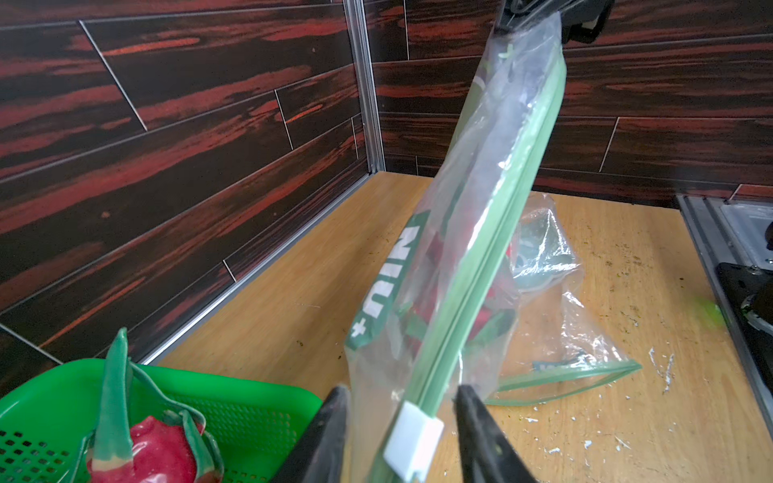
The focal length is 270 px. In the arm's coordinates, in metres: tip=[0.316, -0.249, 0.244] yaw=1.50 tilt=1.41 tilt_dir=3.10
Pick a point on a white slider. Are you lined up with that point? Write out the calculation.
White slider: pixel (414, 443)
Where the gripper would land if it went straight down: (396, 397)
Offset right in the picture ≈ 0.006 m
Offset up in the picture ≈ -0.015 m
Picture right, in the arm's axes = (cos(yaw), sin(yaw)) = (cos(1.50), sin(1.50)) = (0.071, 0.997)
Picture up, in the arm's axes = (-sin(yaw), cos(yaw)) = (-0.997, 0.071)
Move = offset right × picture right + offset up × picture up = 0.006 × (0.071, 0.997) + (-0.015) × (-0.997, 0.071) = (0.015, 0.005) m
Goal = tip + move = (0.316, -0.249) + (0.015, 0.005) = (0.331, -0.244) m
Length of the move = √(0.015² + 0.005²) = 0.016 m
Lined up (within 0.02 m)? 0.016 < 0.02, so yes
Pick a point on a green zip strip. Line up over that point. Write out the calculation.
Green zip strip: pixel (493, 234)
Where the gripper would land if it went straight down: (396, 397)
Offset right in the picture ≈ 0.042 m
Offset up in the picture ≈ 0.039 m
Picture right, in the arm's axes = (cos(yaw), sin(yaw)) = (cos(1.50), sin(1.50)) = (0.071, 0.997)
Picture up, in the arm's axes = (-sin(yaw), cos(yaw)) = (-0.997, 0.071)
Move = offset right × picture right + offset up × picture up = 0.042 × (0.071, 0.997) + 0.039 × (-0.997, 0.071) = (-0.036, 0.045) m
Goal = tip + move = (0.316, -0.249) + (-0.036, 0.045) = (0.280, -0.204) m
Length of the move = √((-0.036)² + 0.045²) = 0.058 m
Lined up to begin with (within 0.02 m)? 0.058 ≥ 0.02, so no
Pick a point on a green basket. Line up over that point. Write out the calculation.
Green basket: pixel (251, 384)
Where the gripper would land if it went straight down: (396, 397)
Offset right in the picture ≈ -0.157 m
Offset up in the picture ≈ 0.086 m
Picture right, in the arm's axes = (cos(yaw), sin(yaw)) = (cos(1.50), sin(1.50)) = (0.071, 0.997)
Picture up, in the arm's axes = (-sin(yaw), cos(yaw)) = (-0.997, 0.071)
Move = offset right × picture right + offset up × picture up = -0.157 × (0.071, 0.997) + 0.086 × (-0.997, 0.071) = (-0.097, -0.150) m
Goal = tip + move = (0.316, -0.249) + (-0.097, -0.150) = (0.219, -0.399) m
Length of the move = √((-0.097)² + (-0.150)²) = 0.179 m
Lined up to begin with (within 0.02 m)? 0.179 ≥ 0.02, so no
